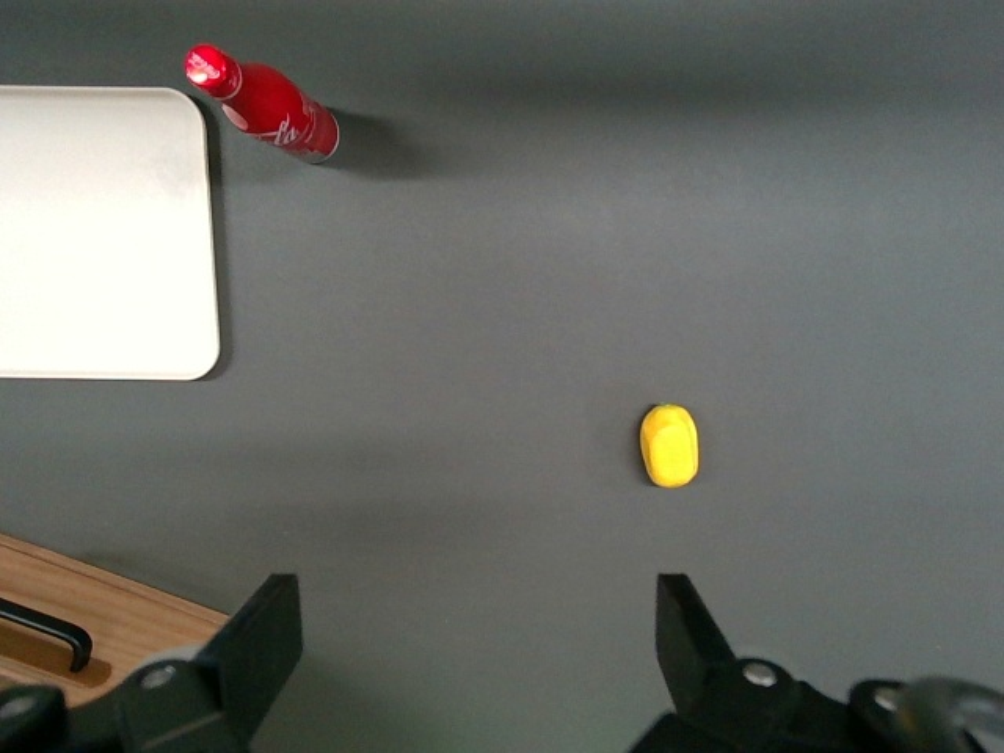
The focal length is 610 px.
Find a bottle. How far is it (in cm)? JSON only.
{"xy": [267, 105], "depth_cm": 42.5}
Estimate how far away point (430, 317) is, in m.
0.582
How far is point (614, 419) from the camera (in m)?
0.597
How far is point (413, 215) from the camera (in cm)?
56.6
